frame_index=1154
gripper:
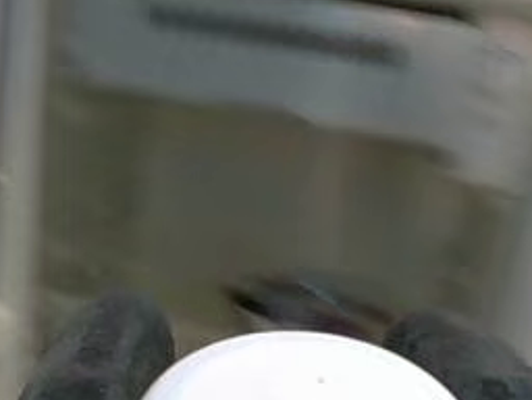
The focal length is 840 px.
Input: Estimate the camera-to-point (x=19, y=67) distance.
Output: Around 0.679 m.
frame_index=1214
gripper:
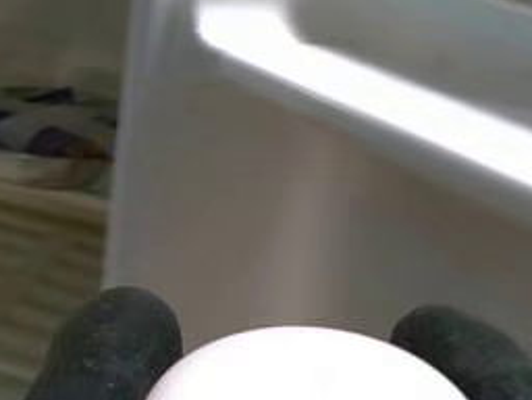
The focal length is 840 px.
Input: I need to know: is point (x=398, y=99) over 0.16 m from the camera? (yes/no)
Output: Yes.
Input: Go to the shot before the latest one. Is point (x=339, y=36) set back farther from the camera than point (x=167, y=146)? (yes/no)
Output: No.
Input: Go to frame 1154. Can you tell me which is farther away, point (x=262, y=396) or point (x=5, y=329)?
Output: Point (x=5, y=329).
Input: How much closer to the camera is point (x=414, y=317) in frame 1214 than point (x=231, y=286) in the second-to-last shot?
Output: 0.713 m.
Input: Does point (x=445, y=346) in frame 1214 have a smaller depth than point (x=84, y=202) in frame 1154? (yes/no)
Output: Yes.
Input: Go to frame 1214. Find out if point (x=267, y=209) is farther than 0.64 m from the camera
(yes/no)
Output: No.
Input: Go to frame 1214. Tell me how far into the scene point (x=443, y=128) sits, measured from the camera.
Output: Around 0.217 m.
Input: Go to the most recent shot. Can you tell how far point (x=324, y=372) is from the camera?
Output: Around 0.071 m.
